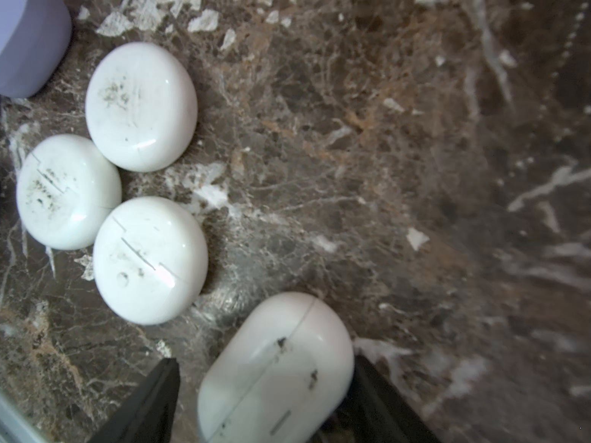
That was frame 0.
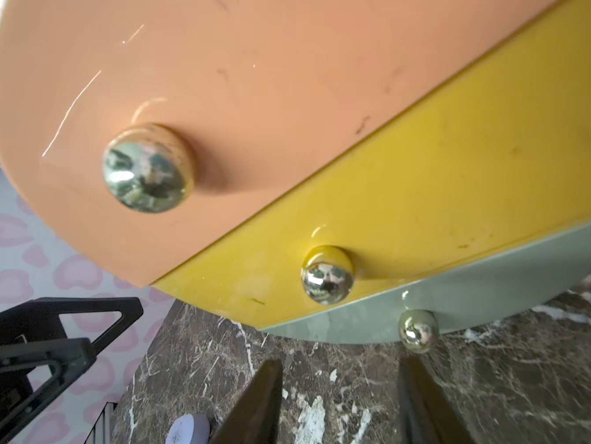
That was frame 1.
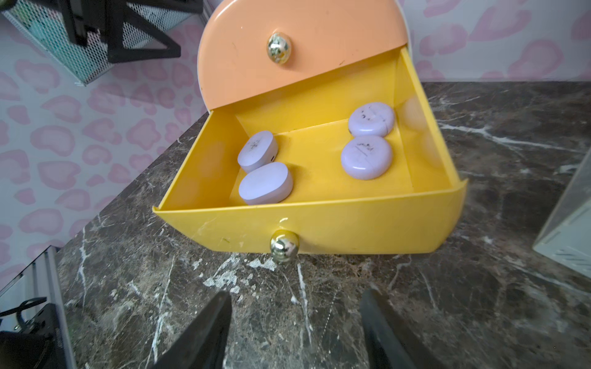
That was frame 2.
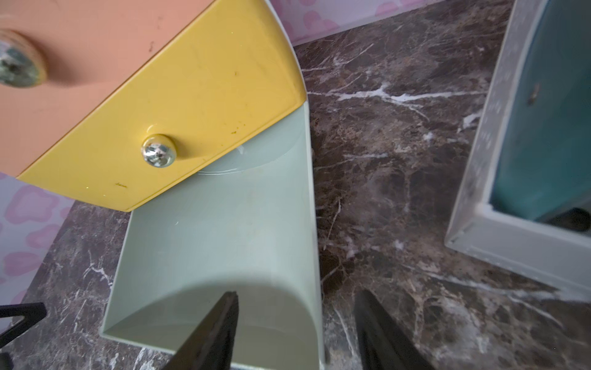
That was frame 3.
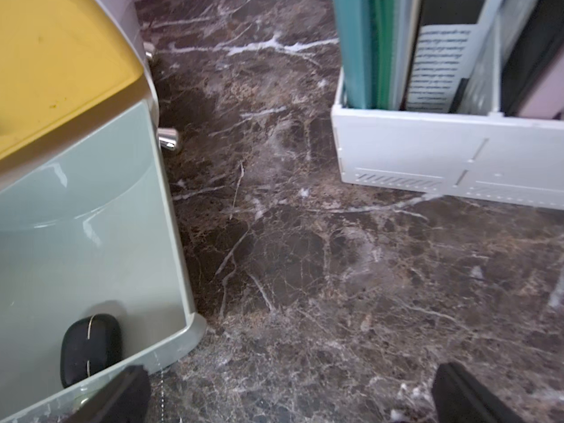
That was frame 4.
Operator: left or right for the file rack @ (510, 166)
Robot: right
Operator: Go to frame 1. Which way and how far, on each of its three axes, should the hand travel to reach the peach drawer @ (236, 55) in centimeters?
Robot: 1.9 cm left, then 8.6 cm up, then 0.0 cm back
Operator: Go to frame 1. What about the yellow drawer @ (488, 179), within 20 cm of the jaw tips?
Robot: yep
